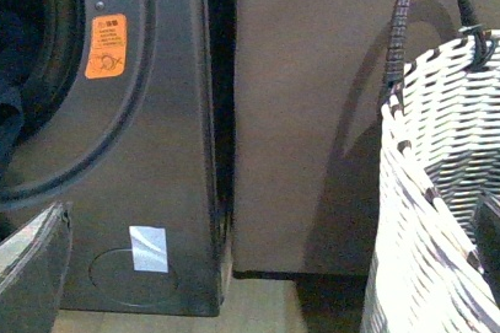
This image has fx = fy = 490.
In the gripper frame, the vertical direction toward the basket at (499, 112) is down.
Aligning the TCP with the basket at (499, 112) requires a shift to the right.
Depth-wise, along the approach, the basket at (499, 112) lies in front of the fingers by 30 centimetres.
